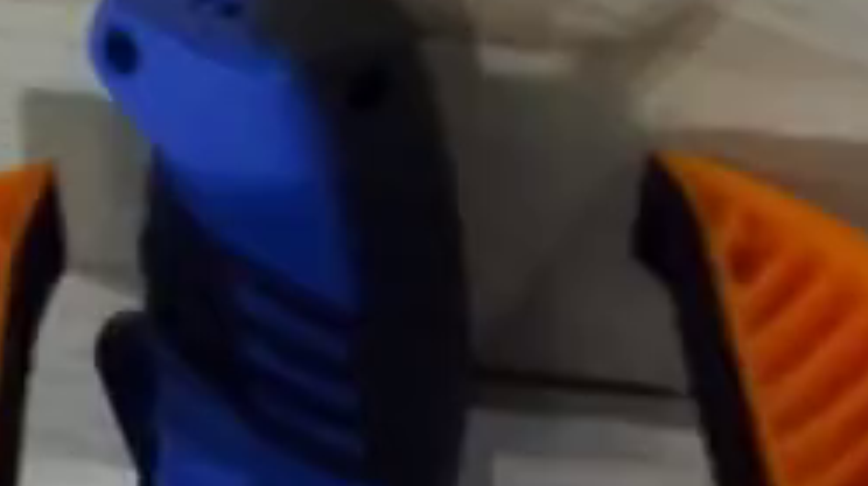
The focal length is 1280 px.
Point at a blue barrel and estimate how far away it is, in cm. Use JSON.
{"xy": [274, 361], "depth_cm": 17.5}
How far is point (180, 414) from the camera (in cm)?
18.4
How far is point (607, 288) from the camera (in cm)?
20.8
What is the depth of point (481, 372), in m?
0.220
